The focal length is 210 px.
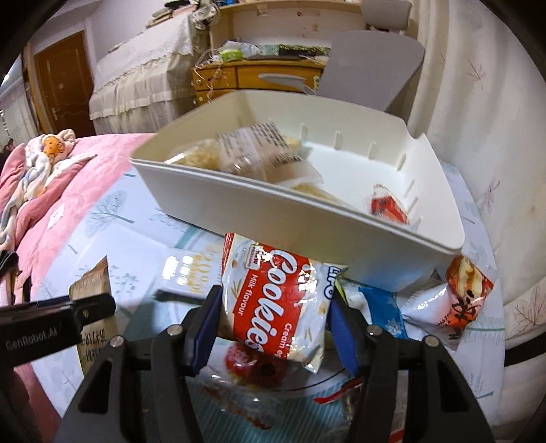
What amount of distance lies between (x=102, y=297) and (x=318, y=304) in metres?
0.136

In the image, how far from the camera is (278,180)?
18.6 cm

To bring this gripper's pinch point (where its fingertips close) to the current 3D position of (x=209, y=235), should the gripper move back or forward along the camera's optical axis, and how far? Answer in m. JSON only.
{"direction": "forward", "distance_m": 0.081}

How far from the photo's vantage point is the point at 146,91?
1.009 metres

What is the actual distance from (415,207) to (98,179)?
841mm

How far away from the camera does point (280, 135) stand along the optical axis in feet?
0.671

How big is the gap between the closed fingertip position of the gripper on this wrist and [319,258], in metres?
0.052

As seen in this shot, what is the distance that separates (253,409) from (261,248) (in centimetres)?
12.0

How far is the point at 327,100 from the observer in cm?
25.8

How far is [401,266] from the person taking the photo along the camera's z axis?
0.426 feet

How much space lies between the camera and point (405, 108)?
484mm

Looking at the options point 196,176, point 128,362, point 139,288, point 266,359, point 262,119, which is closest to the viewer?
point 128,362

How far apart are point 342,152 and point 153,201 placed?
292mm

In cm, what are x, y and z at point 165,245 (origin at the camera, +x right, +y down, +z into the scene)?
(-11.5, 1.2, 20.2)

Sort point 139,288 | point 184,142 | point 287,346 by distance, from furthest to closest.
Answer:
point 184,142 > point 139,288 > point 287,346

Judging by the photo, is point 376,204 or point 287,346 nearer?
point 287,346

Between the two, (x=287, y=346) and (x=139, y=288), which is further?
(x=139, y=288)

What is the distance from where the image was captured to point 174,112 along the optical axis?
110.9 cm

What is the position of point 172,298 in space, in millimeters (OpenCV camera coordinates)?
(-91, 57, 165)

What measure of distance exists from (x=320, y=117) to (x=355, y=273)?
24.7 cm

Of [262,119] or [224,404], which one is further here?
[262,119]

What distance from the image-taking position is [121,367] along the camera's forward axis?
46mm

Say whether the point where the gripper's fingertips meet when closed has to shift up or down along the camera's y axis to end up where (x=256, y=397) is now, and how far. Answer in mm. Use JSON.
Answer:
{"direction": "down", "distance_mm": 83}

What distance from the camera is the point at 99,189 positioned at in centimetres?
48.0

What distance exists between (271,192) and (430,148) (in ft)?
0.660

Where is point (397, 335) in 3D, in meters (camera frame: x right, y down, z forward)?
(0.082, 0.067, 0.109)

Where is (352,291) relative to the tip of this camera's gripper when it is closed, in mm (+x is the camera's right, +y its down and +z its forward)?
(64, 11, 32)
